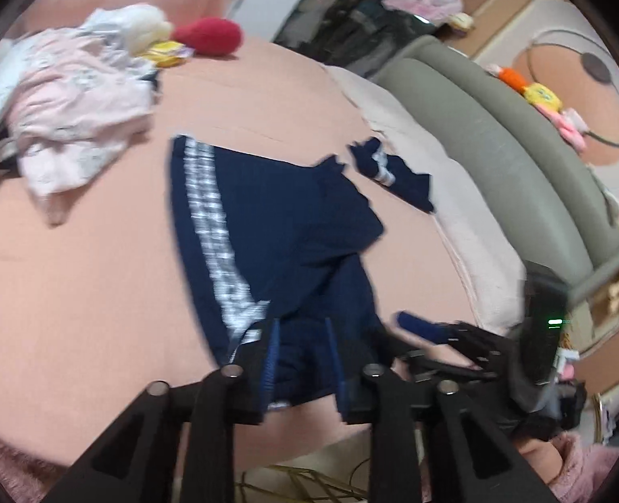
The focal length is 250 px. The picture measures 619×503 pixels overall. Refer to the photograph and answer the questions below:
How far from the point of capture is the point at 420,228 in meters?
0.46

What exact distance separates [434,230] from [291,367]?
1.518ft

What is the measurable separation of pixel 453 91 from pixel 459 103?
9.7 centimetres

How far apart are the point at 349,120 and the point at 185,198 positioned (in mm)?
575

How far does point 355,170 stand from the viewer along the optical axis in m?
0.43

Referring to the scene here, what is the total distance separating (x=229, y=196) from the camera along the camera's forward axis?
0.733 ft

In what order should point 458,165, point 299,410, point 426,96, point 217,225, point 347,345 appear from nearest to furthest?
point 347,345
point 299,410
point 217,225
point 458,165
point 426,96

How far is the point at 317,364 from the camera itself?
6.73 inches

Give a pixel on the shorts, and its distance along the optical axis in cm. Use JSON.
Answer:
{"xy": [289, 233], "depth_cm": 23.9}

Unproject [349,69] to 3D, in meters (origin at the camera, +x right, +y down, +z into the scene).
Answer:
(0.367, -1.621, 1.774)

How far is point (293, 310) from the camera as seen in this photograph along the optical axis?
7.33 inches

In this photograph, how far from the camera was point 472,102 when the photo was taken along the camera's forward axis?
80.1cm

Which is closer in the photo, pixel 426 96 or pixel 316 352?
pixel 316 352

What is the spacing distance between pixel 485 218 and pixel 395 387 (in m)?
0.76

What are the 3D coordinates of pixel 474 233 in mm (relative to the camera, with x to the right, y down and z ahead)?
(403, -47, 513)

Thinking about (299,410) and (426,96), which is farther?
(426,96)

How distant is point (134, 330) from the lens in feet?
0.41

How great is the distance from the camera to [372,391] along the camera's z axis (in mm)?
70
